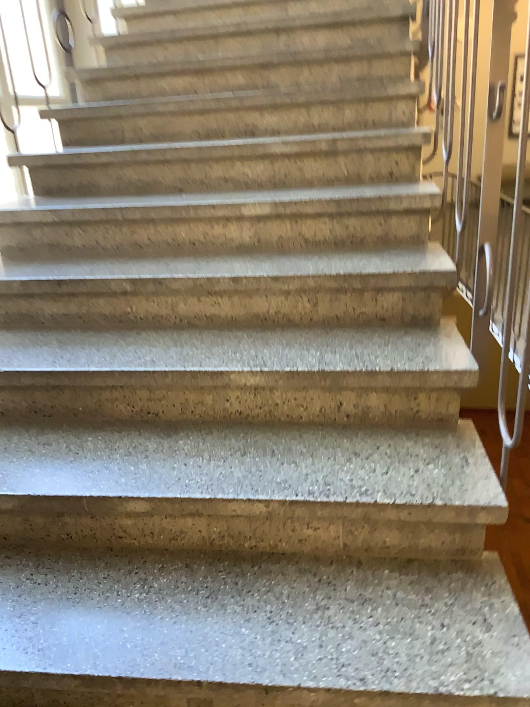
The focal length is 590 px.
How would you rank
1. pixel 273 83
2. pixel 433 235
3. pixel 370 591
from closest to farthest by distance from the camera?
pixel 370 591 → pixel 433 235 → pixel 273 83

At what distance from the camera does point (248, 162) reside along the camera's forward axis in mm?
2232

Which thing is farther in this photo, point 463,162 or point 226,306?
point 226,306

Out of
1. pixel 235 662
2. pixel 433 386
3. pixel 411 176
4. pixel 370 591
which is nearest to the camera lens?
pixel 235 662

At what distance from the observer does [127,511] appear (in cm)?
137

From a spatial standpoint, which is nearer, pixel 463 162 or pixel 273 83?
pixel 463 162

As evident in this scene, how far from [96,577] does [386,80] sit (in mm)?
2140

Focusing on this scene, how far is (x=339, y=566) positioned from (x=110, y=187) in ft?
5.42

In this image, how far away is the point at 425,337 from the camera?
5.20ft

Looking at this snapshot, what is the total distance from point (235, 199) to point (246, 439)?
3.23 ft

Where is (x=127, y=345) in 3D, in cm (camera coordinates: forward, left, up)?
(165, 38, 0)

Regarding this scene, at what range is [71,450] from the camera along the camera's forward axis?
1475mm

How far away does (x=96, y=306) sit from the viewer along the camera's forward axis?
1.83m

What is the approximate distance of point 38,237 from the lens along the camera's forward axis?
2.10 meters

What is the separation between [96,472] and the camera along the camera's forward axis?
1.38 metres

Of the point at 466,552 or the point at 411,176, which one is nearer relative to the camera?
the point at 466,552

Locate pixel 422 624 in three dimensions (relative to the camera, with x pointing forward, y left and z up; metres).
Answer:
(1.11, -0.30, -0.53)

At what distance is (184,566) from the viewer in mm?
1308

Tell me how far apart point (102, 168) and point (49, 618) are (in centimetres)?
166

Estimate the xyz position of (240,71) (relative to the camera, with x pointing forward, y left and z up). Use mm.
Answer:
(2611, 105, 1216)

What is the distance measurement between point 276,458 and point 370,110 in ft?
5.14

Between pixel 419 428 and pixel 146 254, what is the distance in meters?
1.06

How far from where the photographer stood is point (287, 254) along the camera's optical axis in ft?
6.16
